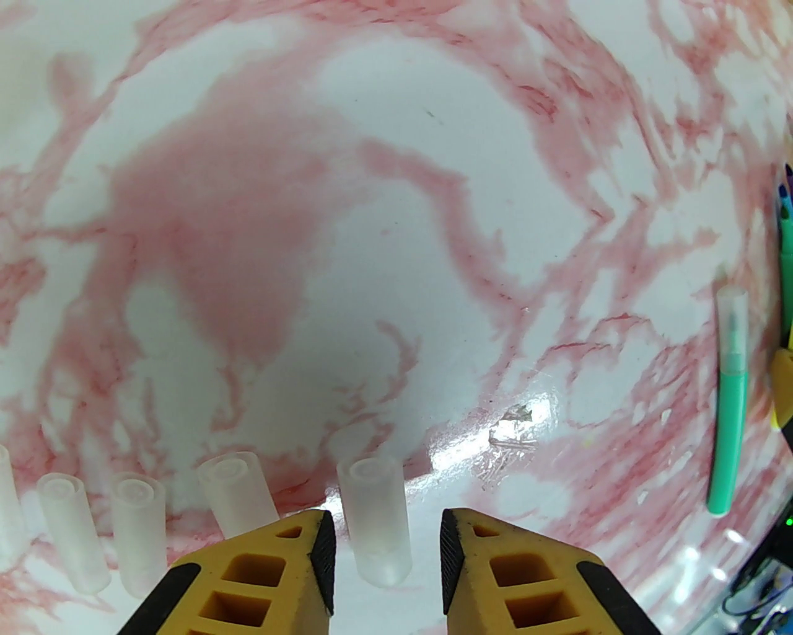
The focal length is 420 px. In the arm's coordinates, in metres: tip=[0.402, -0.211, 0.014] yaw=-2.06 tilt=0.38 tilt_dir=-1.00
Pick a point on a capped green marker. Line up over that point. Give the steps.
Capped green marker: at (731, 397)
Going straight down, the gripper lands at: (359, 501)
Offset right in the picture ≈ 0.162 m
Offset up in the picture ≈ 0.006 m
Picture right, in the arm's axes = (cos(yaw), sin(yaw)) = (cos(-2.06), sin(-2.06)) = (-0.470, -0.883)
Picture up, in the arm's axes = (-sin(yaw), cos(yaw)) = (0.883, -0.470)
Move = offset right × picture right + offset up × picture up = 0.162 × (-0.470, -0.883) + 0.006 × (0.883, -0.470) = (-0.071, -0.146) m
Goal = tip + move = (0.402, -0.211) + (-0.071, -0.146) = (0.331, -0.357) m
Length of the move = √((-0.071)² + (-0.146)²) = 0.162 m
Already lined up (within 0.02 m)? 0.162 ≥ 0.02, so no
